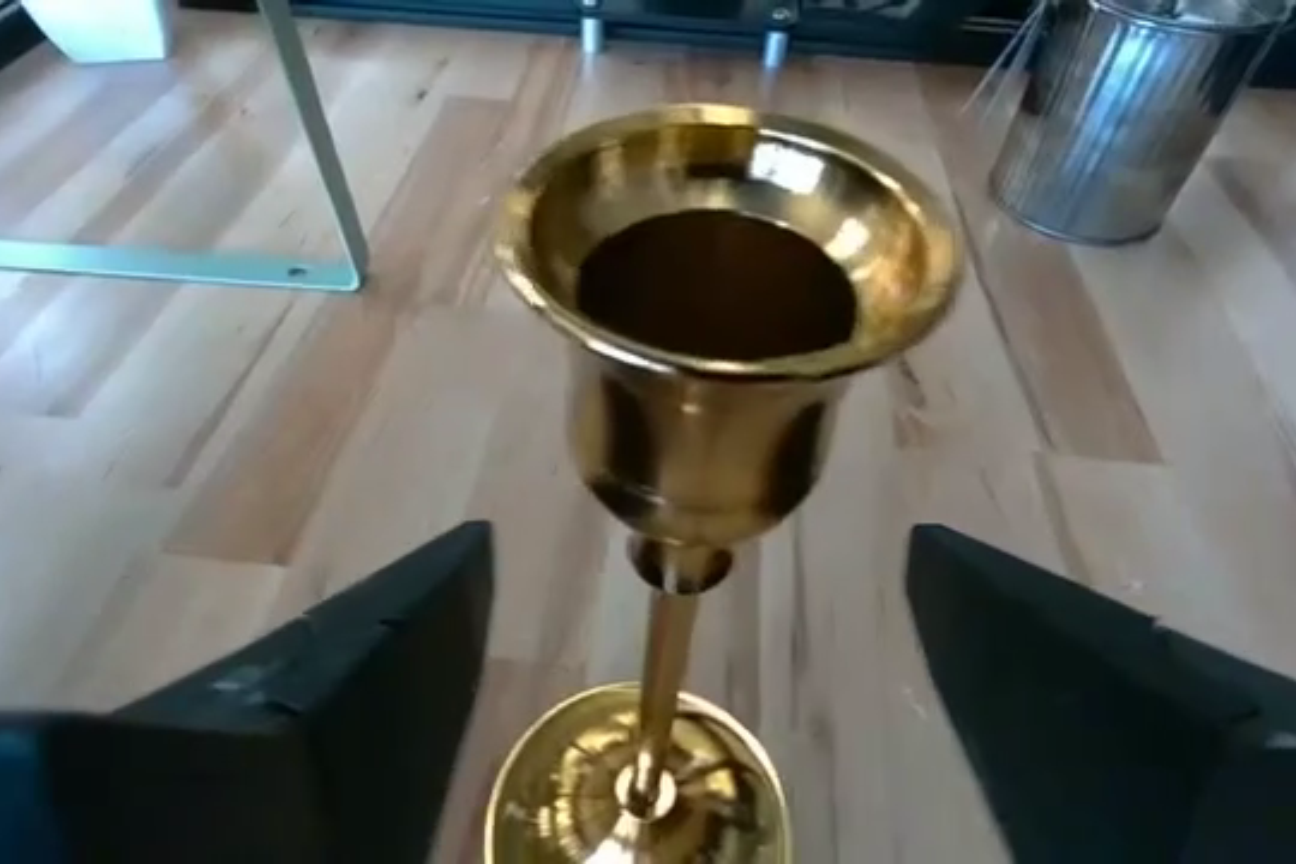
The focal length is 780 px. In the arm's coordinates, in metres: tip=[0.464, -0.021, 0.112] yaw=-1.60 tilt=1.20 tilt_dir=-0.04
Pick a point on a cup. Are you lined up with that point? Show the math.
Cup: at (728, 260)
Where the gripper would land if lowered vertically: (705, 574)
Error right in the image ≈ -0.004 m
Error up in the image ≈ -0.005 m, ignoring height (the point only appears above the landing spot because of the viewpoint)
Image right, in the arm's axes = (cos(yaw), sin(yaw)) = (cos(-1.60), sin(-1.60)) = (-0.029, -1.000)
Image up, in the arm's axes = (-sin(yaw), cos(yaw)) = (1.000, -0.029)
Move = error right × image right + error up × image up = -0.004 × (-0.029, -1.000) + (-0.005) × (1.000, -0.029) = (-0.005, 0.004) m
Target = tip + move = (0.464, -0.021) + (-0.005, 0.004) = (0.459, -0.017) m
Distance to move = √((-0.005)² + 0.004²) = 0.006 m
Lined up (within 0.02 m)? 0.006 < 0.02, so yes
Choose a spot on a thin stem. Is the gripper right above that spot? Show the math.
Thin stem: at (673, 646)
Where the gripper would land if lowered vertically: (705, 574)
Error right in the image ≈ -0.005 m
Error up in the image ≈ -0.010 m
Image right, in the arm's axes = (cos(yaw), sin(yaw)) = (cos(-1.60), sin(-1.60)) = (-0.029, -1.000)
Image up, in the arm's axes = (-sin(yaw), cos(yaw)) = (1.000, -0.029)
Move = error right × image right + error up × image up = -0.005 × (-0.029, -1.000) + (-0.010) × (1.000, -0.029) = (-0.010, 0.005) m
Target = tip + move = (0.464, -0.021) + (-0.010, 0.005) = (0.454, -0.016) m
Distance to move = √((-0.010)² + 0.005²) = 0.011 m
Lined up (within 0.02 m)? 0.011 < 0.02, so yes
